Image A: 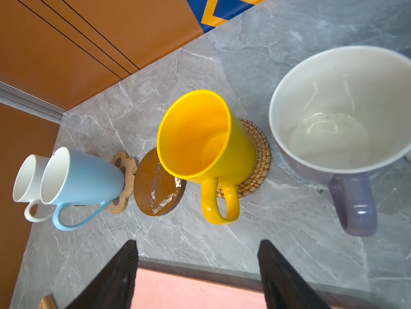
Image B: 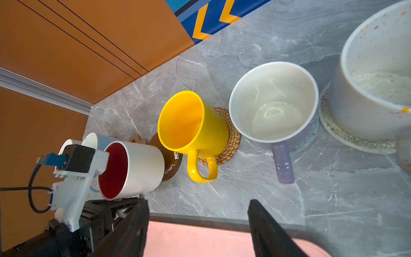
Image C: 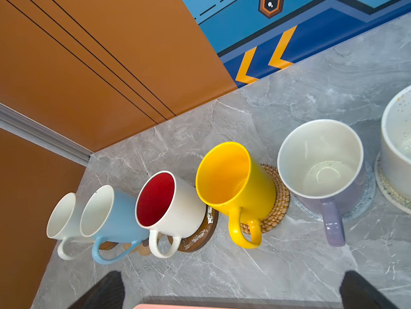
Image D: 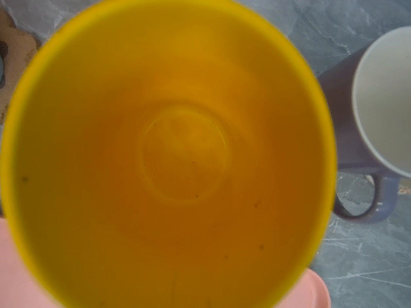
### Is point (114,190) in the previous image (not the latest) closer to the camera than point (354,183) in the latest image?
No

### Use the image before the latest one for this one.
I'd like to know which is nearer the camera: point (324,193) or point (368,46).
point (324,193)

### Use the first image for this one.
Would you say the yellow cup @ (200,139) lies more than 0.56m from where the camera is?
No

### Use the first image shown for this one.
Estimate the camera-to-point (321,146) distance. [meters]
0.194

